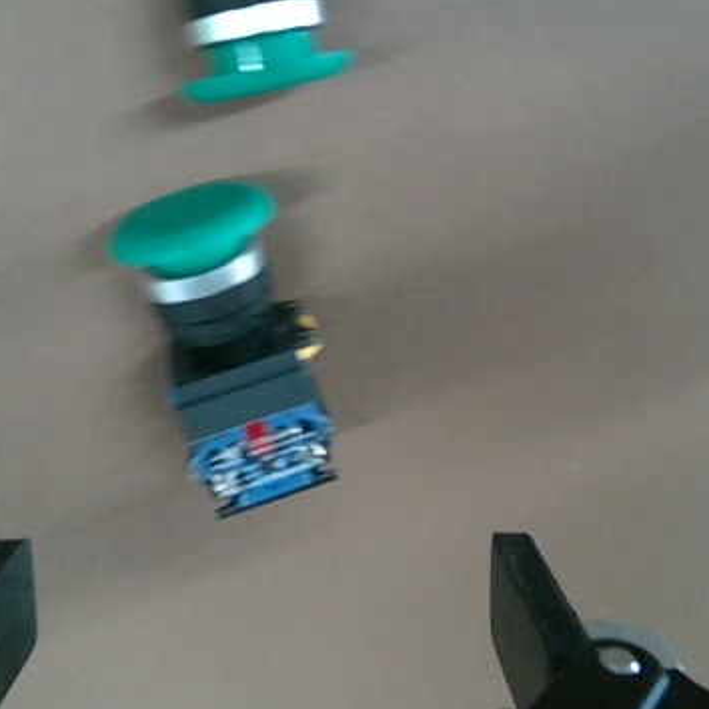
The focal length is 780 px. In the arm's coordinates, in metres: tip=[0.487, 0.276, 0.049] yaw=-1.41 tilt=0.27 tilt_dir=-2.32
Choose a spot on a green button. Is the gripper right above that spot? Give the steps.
Green button: pixel (197, 229)
Going straight down, the gripper lands at: (254, 470)
Gap right in the image ≈ -0.010 m
Gap up in the image ≈ 0.061 m
Image right, in the arm's axes = (cos(yaw), sin(yaw)) = (cos(-1.41), sin(-1.41)) = (0.160, -0.987)
Image up, in the arm's axes = (-sin(yaw), cos(yaw)) = (0.987, 0.160)
Move = gap right * image right + gap up * image up = -0.010 * (0.160, -0.987) + 0.061 * (0.987, 0.160) = (0.059, 0.020) m
New position = tip + move = (0.487, 0.276) + (0.059, 0.020) = (0.546, 0.296) m
Length of the move = sqrt(0.059^2 + 0.020^2) = 0.062 m
Lined up (within 0.02 m)? 0.062 >= 0.02, so no
